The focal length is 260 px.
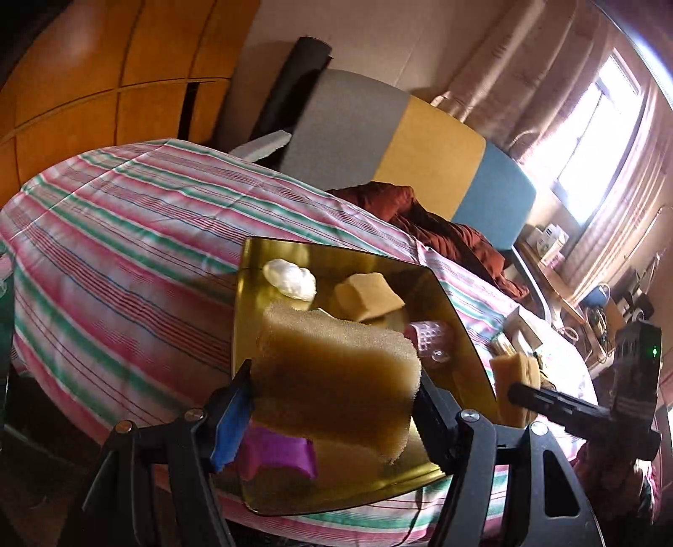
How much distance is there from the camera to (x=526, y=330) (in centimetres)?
43.2

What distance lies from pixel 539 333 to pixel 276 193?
636 mm

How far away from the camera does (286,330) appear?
97 mm

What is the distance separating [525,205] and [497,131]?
0.38 m

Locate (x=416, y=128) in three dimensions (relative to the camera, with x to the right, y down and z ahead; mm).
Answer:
(341, -658, 836)

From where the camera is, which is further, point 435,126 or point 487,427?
point 435,126

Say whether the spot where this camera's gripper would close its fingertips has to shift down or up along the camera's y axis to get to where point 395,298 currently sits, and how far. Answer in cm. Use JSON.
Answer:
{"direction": "up", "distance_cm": 2.8}

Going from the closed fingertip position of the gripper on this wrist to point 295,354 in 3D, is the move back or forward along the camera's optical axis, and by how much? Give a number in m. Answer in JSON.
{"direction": "back", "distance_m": 0.036}

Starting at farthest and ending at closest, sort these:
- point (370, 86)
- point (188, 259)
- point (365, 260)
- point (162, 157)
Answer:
point (370, 86) > point (162, 157) > point (365, 260) > point (188, 259)

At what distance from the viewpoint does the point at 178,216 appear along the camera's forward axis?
339 mm

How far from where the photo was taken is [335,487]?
17.8cm

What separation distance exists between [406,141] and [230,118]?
92.7cm

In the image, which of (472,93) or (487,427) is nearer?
(487,427)

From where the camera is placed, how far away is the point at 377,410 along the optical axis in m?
0.09

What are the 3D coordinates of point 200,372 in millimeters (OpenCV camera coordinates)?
(-120, 72, 209)

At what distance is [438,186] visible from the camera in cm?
93.2

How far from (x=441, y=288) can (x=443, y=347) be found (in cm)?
9.0

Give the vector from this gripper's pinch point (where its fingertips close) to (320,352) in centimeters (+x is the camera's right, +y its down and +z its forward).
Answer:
(-0.4, -1.3, -3.6)

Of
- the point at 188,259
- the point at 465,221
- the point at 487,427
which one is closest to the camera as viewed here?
the point at 487,427

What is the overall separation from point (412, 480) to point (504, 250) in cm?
119.5

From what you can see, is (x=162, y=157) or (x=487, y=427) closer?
(x=487, y=427)

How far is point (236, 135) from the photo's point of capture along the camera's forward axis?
1.13 m

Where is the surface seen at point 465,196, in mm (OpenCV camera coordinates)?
(569, -414, 936)

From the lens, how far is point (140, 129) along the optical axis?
1.923 ft

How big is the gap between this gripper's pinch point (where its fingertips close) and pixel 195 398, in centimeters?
14.4

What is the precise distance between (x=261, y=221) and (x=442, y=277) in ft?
1.16

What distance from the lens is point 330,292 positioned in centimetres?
34.0
